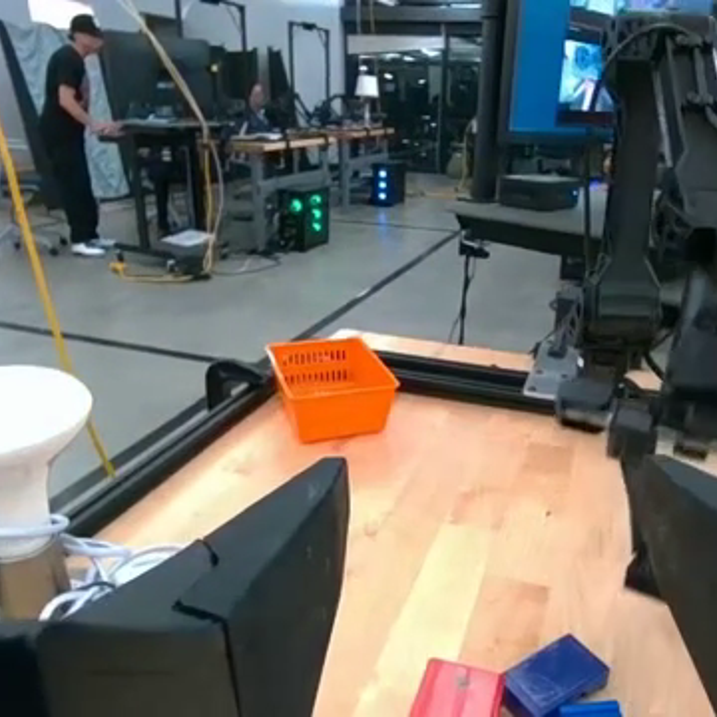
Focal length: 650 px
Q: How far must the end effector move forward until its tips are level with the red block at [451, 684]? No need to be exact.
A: 0.18 meters.
